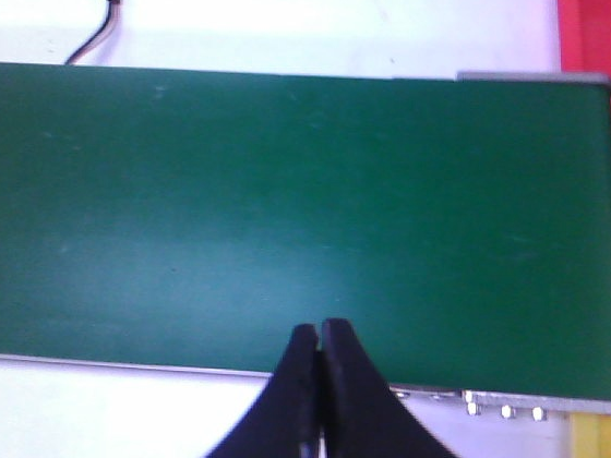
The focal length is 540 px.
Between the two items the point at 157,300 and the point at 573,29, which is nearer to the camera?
the point at 157,300

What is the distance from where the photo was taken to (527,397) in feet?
0.748

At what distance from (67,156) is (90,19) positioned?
0.503ft

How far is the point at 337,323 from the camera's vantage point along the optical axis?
11.3 centimetres

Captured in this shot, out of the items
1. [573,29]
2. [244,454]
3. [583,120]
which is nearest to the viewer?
[244,454]

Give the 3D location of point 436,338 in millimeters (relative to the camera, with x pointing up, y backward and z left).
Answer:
(-48, -237, -58)

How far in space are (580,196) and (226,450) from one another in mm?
233

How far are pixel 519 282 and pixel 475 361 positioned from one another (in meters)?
0.041

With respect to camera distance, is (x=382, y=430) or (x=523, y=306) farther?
(x=523, y=306)

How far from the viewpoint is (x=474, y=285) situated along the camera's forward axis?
9.56 inches

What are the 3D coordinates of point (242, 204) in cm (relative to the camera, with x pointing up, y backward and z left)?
(1.2, -25.8, 3.0)

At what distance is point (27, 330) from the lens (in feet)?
0.810

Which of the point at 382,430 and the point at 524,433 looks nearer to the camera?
the point at 382,430

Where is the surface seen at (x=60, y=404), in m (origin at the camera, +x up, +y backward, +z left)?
(-0.097, -0.306, 0.136)

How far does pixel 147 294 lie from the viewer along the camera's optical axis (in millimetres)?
249

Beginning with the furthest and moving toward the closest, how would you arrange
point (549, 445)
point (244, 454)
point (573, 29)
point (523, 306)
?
point (573, 29), point (549, 445), point (523, 306), point (244, 454)

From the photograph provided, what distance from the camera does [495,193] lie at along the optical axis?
0.254 metres

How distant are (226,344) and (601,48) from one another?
30.3cm

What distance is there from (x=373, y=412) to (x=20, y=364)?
0.967ft

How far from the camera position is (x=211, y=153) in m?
0.266

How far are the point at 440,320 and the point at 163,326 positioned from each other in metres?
0.124

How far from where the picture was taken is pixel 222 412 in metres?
0.302

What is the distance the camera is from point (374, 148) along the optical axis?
263 mm
